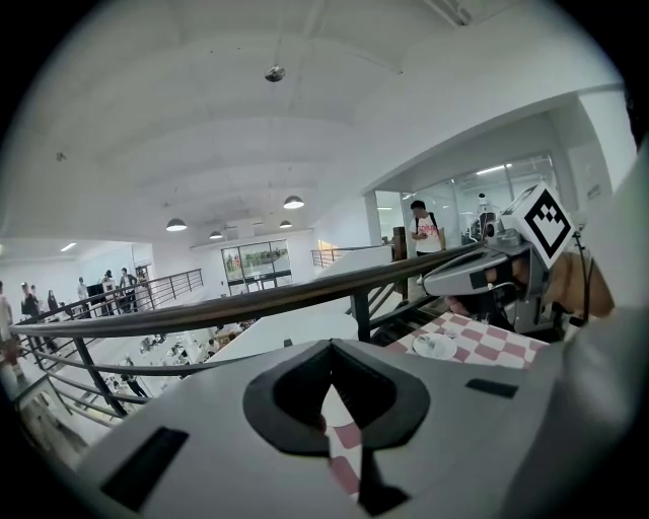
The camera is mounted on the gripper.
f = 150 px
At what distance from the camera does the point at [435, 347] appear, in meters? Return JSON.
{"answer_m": 0.43}
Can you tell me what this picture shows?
A fisheye view from a gripper on an upper level of a bright white indoor space, with a railing, a checkered cloth, a device bearing a black-and-white marker, and people in the background.
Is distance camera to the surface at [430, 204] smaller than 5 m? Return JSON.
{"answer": true}
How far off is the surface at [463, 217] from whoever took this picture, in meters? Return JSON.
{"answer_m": 2.77}
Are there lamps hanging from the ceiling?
Yes, there are.
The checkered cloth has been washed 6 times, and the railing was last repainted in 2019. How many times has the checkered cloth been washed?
The checkered cloth has been washed 6 times.
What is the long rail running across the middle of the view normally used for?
Keeping people from falling
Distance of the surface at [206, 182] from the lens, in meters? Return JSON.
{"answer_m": 3.27}
